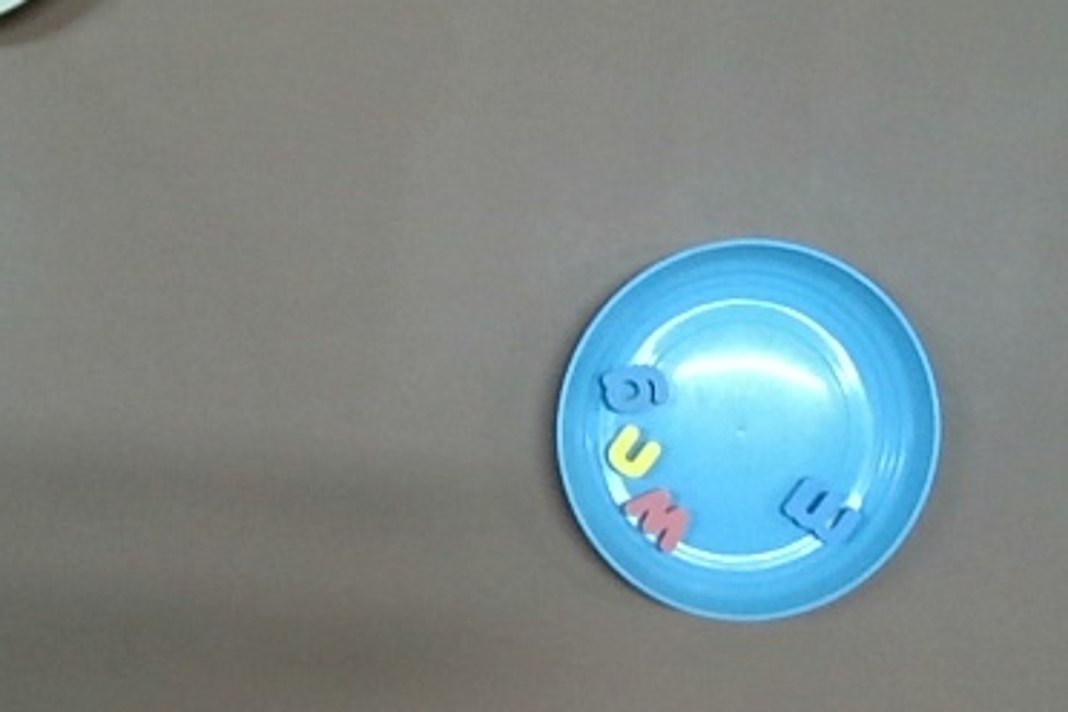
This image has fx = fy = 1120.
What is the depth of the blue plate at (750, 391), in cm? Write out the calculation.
Actual size ≈ 19.6 cm
Edge pixels: (558, 430), (940, 430)
Apparent size = 940 - 558 = 382 px
Distance from the camera = focal length * actual size / apparent size = 1120 * 19.6 / 382 = 57.5 cm
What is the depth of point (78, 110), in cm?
58.4
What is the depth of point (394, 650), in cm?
61.1
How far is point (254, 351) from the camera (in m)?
0.596
